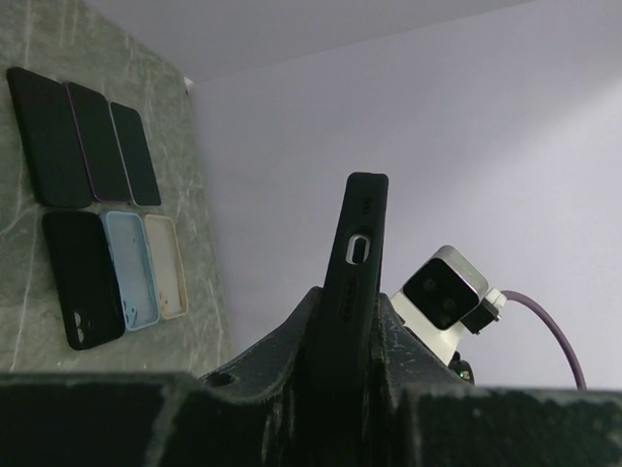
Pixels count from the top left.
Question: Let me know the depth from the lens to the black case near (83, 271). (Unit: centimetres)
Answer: 48.4 cm

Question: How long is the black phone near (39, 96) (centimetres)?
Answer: 14.6 cm

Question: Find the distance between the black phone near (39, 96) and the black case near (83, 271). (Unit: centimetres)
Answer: 19.3 cm

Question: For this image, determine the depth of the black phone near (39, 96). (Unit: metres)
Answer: 0.466 m

